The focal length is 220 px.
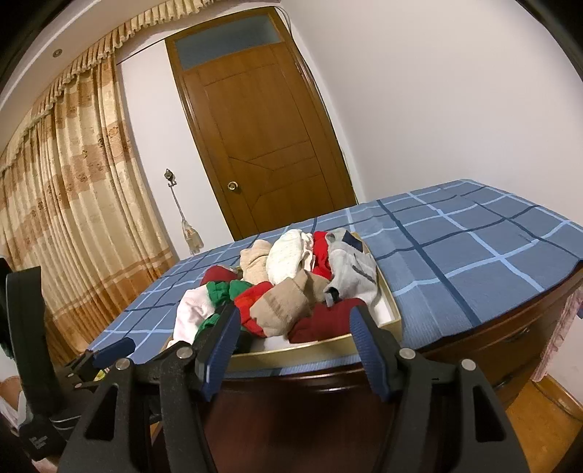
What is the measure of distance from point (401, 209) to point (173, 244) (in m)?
1.45

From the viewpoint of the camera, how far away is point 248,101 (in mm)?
1244

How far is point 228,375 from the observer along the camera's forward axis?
9.13 inches

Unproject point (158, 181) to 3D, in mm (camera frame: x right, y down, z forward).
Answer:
(-930, -476, 1286)

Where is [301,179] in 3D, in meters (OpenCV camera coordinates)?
(0.049, -0.490, 1.479)

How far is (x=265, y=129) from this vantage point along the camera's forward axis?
1.33 meters

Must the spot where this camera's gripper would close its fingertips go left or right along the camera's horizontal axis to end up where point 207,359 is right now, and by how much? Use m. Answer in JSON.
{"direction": "left", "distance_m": 0.034}

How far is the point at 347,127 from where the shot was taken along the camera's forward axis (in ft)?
4.34

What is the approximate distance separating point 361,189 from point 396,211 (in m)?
1.12

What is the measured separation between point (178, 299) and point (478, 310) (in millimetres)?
583

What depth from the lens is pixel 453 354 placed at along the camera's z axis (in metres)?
0.17

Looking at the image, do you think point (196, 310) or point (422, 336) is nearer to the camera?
point (422, 336)

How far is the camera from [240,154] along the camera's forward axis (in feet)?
4.44

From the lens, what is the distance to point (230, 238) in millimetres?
1514

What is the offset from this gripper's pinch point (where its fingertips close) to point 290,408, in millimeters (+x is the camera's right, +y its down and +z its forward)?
(-5, 124, 57)

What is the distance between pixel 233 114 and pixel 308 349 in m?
1.52

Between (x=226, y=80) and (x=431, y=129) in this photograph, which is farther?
(x=226, y=80)

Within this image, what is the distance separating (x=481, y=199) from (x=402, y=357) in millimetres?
553

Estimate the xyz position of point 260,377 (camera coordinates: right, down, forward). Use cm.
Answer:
(-3.7, 13.9, 21.6)

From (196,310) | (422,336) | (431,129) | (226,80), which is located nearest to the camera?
(422,336)

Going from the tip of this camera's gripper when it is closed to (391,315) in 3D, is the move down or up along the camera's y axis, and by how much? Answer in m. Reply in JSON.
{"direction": "down", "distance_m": 0.035}

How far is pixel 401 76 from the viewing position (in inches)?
24.11

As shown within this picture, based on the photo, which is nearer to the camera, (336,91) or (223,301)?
(223,301)

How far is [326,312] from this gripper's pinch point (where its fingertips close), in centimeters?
9.5

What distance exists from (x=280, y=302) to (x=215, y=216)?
1346 millimetres

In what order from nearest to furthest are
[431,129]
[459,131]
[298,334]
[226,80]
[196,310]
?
[298,334] < [196,310] < [459,131] < [431,129] < [226,80]

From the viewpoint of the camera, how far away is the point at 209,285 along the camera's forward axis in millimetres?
299
